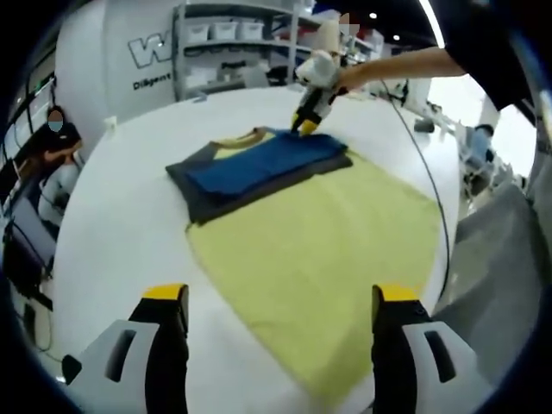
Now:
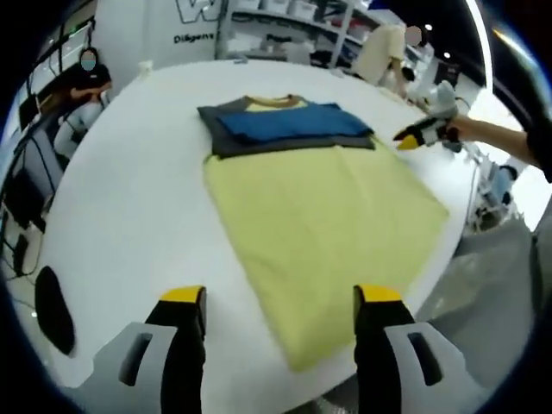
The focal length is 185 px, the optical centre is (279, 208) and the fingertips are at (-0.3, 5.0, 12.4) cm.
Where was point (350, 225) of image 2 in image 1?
[345, 258]
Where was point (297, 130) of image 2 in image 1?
[271, 170]
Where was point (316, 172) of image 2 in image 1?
[299, 213]
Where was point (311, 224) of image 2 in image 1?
[306, 270]
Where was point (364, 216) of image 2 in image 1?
[357, 243]
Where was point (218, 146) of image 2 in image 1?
[195, 211]
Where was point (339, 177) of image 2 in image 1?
[324, 210]
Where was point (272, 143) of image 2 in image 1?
[249, 193]
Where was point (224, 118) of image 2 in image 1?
[195, 175]
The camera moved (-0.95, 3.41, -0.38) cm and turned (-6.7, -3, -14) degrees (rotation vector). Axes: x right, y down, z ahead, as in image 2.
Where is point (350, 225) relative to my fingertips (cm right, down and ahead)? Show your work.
In image 1: (345, 258)
Lens distortion: too large to triangulate
Estimated depth: about 19.4 cm
Right of the camera: about 7.9 cm
Down from the camera: about 1.9 cm
Offset = (right, down, depth) - fingertips = (7.9, 1.9, 19.4) - (-0.3, 5.0, 12.4) = (8.2, -3.1, 7.0) cm
Would the fingertips close on that exact spot? no
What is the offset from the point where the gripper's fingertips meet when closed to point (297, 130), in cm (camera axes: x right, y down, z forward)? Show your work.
In image 1: (271, 170)
Lens distortion: too large to triangulate
Estimated depth: about 28.2 cm
Right of the camera: about 3.0 cm
Down from the camera: about -12.7 cm
Offset = (right, down, depth) - fingertips = (3.0, -12.7, 28.2) - (-0.3, 5.0, 12.4) = (3.3, -17.7, 15.8) cm
Would the fingertips close on that exact spot? no
